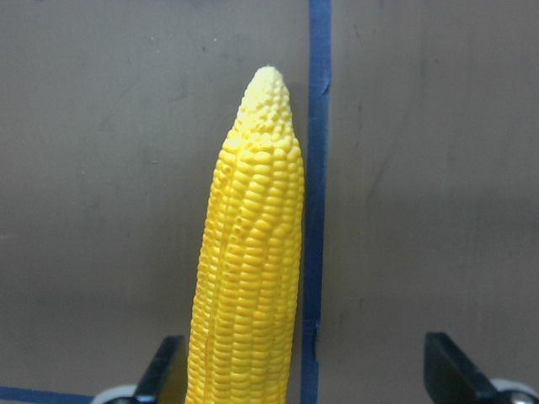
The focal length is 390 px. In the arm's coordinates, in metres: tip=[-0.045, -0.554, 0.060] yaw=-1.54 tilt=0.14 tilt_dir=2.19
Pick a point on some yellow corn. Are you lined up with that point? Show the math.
Yellow corn: pixel (246, 296)
Going straight down, the gripper lands at: (305, 291)
Gap right in the image ≈ -0.025 m
Gap up in the image ≈ 0.016 m
Image right, in the arm's axes = (cos(yaw), sin(yaw)) = (cos(-1.54), sin(-1.54)) = (0.031, -1.000)
Image up, in the arm's axes = (-sin(yaw), cos(yaw)) = (1.000, 0.031)
Move = gap right × image right + gap up × image up = -0.025 × (0.031, -1.000) + 0.016 × (1.000, 0.031) = (0.015, 0.025) m
Target = tip + move = (-0.045, -0.554) + (0.015, 0.025) = (-0.030, -0.529) m
Distance to move = √(0.015² + 0.025²) = 0.029 m
Lined up (within 0.02 m)? 0.029 ≥ 0.02, so no
